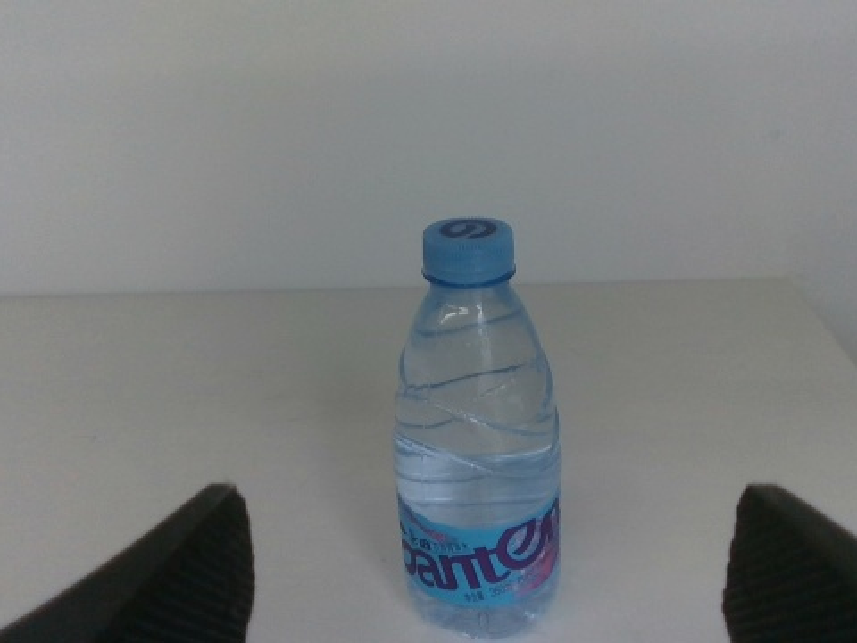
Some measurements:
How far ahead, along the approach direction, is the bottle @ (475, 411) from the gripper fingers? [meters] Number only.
0.143

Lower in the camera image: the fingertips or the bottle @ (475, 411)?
the fingertips

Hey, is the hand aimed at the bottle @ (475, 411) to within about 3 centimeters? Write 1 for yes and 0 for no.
0

